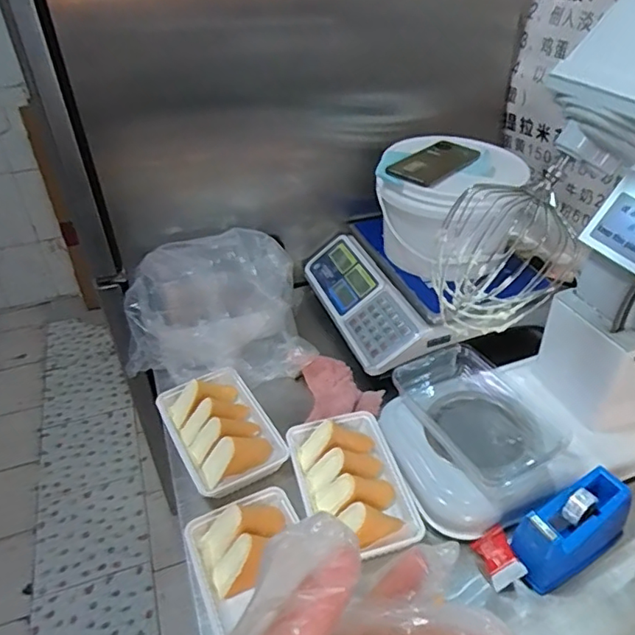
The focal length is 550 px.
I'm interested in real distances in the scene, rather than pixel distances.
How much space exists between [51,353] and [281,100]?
1.208m

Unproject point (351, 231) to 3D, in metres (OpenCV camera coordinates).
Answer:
(0.066, -0.165, 1.052)

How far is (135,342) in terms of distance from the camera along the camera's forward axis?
0.935m

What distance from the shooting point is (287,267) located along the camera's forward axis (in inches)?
34.51

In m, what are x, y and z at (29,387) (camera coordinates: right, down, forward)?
(-0.980, 0.236, 1.862)

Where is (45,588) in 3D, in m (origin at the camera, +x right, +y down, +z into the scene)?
(-0.679, 0.677, 1.367)

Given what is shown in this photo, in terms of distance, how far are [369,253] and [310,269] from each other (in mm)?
122

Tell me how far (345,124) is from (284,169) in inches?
6.14

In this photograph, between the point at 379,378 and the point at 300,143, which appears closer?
the point at 379,378

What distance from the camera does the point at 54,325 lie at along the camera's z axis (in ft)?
6.917

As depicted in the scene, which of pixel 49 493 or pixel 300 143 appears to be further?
pixel 49 493

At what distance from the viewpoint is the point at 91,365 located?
77.49 inches

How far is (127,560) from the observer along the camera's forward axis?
1.417m

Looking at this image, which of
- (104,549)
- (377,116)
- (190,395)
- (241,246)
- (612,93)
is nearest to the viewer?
(612,93)

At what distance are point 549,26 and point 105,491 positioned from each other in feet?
5.089

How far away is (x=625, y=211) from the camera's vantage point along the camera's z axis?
2.064 feet

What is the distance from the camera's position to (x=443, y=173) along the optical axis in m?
0.822

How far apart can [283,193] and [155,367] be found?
0.454m

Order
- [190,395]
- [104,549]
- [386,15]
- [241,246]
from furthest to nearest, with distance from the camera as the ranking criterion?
[386,15]
[104,549]
[241,246]
[190,395]

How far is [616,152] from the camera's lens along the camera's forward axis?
49.5 cm

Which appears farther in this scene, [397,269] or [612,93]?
[397,269]

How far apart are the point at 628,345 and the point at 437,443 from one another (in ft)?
0.852

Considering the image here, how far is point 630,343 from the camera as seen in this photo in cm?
65.7
